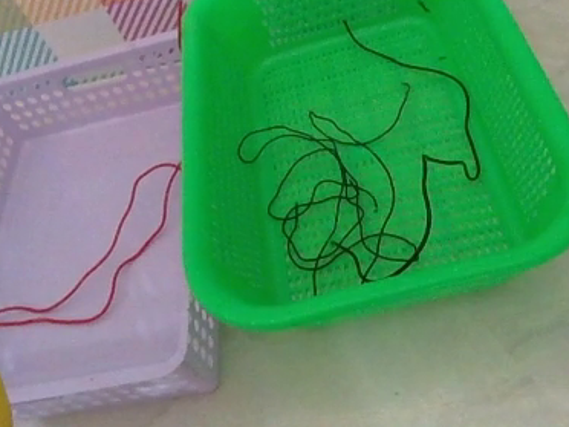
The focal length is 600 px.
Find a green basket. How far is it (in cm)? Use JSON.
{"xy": [271, 55], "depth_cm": 63.0}
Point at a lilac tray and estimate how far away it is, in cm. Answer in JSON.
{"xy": [54, 143], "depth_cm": 65.0}
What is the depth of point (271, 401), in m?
0.42
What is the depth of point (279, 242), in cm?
49.5
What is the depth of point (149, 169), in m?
0.56
